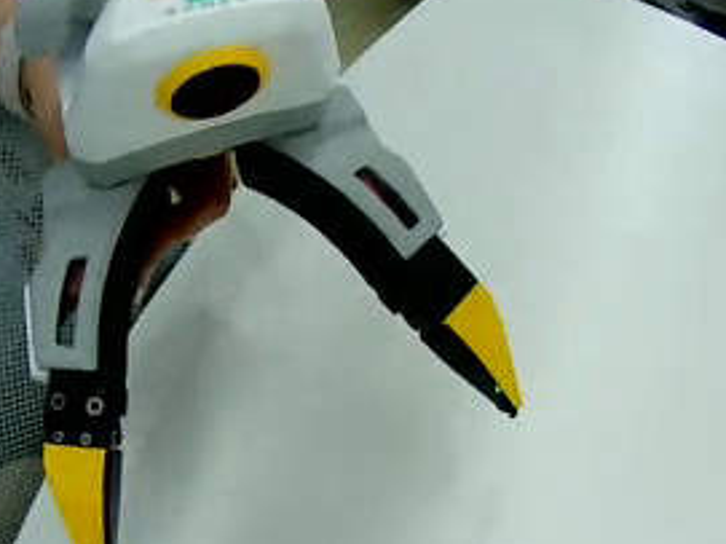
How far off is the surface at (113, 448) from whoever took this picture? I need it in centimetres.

15.5

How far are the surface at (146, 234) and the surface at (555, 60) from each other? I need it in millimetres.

393

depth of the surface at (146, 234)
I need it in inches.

7.3

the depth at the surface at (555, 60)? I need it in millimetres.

451

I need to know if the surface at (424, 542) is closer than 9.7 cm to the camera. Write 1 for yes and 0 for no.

0

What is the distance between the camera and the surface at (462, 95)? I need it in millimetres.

414

